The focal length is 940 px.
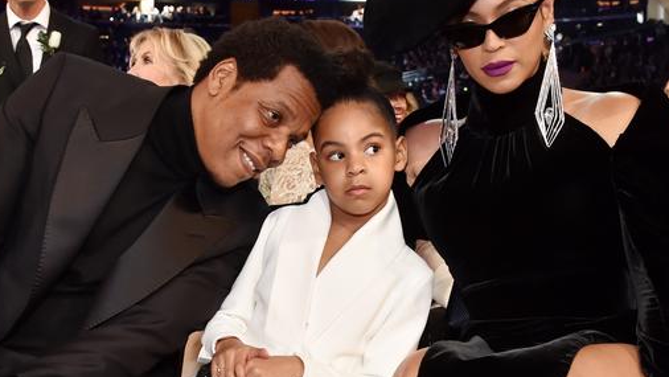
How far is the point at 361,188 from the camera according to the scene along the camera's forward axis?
2.41m

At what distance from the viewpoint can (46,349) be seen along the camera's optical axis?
2401 millimetres

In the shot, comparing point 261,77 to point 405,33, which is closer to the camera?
point 405,33

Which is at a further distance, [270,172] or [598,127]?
[270,172]

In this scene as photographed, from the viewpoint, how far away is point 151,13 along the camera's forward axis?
3290cm

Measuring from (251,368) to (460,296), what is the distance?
1.84 feet

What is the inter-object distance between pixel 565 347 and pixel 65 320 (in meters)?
1.28

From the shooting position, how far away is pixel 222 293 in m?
2.53

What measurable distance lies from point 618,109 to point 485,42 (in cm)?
32

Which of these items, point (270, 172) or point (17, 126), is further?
point (270, 172)

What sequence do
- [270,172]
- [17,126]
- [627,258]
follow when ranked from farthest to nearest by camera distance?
[270,172] → [17,126] → [627,258]

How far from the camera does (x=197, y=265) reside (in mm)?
2466

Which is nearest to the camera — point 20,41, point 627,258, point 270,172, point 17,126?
point 627,258

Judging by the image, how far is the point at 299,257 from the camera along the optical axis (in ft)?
7.96

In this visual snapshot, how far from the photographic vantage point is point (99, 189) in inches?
93.0

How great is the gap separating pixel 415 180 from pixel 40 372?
3.36 ft

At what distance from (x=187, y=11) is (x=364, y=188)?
106 feet

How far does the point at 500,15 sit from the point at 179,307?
1077 mm

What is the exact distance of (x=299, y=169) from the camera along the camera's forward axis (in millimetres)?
3088

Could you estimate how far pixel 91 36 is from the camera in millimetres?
4709

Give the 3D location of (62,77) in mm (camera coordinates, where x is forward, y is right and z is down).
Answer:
(2470, -709, -290)

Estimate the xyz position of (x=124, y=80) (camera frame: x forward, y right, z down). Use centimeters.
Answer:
(255, -56, -29)

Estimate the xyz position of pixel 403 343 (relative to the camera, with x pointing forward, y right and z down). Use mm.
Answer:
(2276, 167, 373)
